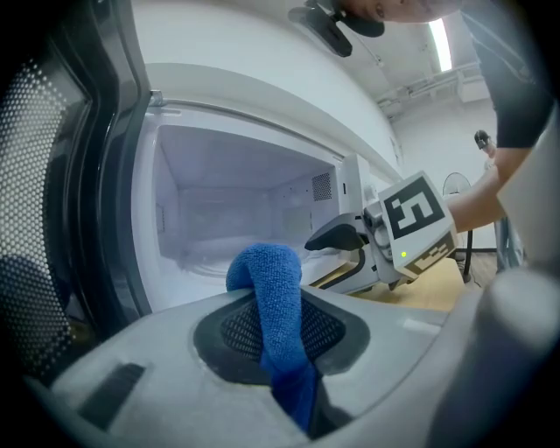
- farther from viewpoint the spot at pixel (x=367, y=237) vs the spot at pixel (x=304, y=185): spot at pixel (x=304, y=185)
- farther from viewpoint the spot at pixel (x=400, y=248) vs the spot at pixel (x=323, y=161): spot at pixel (x=323, y=161)
- farther from viewpoint the spot at pixel (x=361, y=150) vs the spot at pixel (x=339, y=192): spot at pixel (x=361, y=150)
- the spot at pixel (x=345, y=197) z-depth (millimeters): 263
- spatial distance the spot at pixel (x=345, y=197) to the spot at pixel (x=339, y=192) (millimeters): 25
- est. distance the spot at pixel (x=361, y=150) to the spot at pixel (x=304, y=185) (millimeters): 1230
